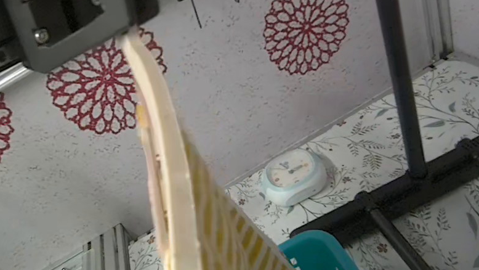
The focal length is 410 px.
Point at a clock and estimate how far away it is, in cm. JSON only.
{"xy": [295, 179], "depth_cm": 69.5}
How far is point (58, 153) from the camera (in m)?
0.77
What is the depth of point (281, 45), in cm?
77.3
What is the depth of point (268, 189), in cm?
70.7
